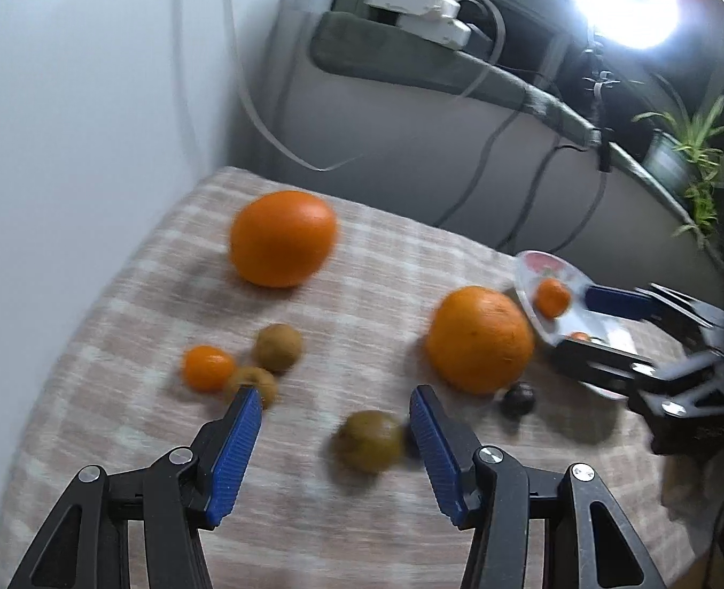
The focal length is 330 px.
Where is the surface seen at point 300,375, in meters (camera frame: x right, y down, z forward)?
(-0.035, 0.046, 0.182)

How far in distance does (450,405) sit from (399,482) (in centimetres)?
6.6

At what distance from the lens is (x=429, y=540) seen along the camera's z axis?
13.2 cm

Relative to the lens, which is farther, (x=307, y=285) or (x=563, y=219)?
(x=563, y=219)

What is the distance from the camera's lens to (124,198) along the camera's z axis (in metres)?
0.171

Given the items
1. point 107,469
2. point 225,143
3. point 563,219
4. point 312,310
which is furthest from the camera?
point 563,219

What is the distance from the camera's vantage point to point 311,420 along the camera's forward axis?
16.4cm

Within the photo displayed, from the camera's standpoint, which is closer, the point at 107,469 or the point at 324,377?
the point at 107,469

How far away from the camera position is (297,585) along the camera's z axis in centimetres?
10.0

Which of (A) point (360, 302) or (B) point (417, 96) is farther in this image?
(B) point (417, 96)

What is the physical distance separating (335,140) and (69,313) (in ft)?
1.282

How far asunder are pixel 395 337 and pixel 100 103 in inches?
9.39

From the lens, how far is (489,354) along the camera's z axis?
0.182 meters

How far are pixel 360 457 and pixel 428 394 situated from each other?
6.0 cm

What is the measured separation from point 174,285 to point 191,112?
0.508 feet

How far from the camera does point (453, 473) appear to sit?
70mm

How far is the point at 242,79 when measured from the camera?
0.298 metres

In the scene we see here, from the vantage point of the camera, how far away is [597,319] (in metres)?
0.305

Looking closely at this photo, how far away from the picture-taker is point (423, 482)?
15.5 centimetres

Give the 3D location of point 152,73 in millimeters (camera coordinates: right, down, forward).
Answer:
(-133, -148, 145)

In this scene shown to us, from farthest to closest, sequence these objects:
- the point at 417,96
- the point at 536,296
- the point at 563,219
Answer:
the point at 563,219
the point at 417,96
the point at 536,296

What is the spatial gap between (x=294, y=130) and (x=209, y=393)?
0.387 m

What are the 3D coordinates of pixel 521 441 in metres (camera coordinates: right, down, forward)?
(0.113, 0.100, 0.193)
